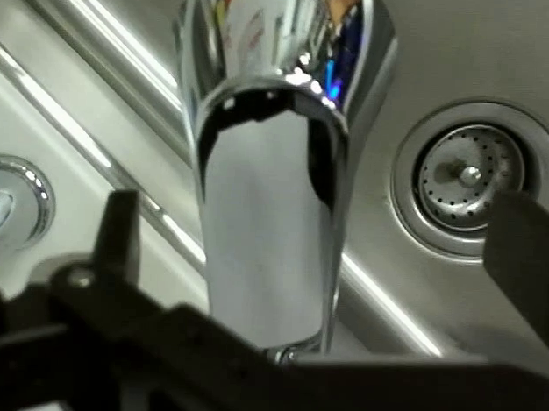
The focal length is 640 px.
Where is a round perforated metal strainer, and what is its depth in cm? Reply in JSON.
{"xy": [471, 164], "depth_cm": 45.5}
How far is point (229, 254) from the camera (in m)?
0.162
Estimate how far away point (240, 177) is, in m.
0.151
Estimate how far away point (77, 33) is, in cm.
42.7
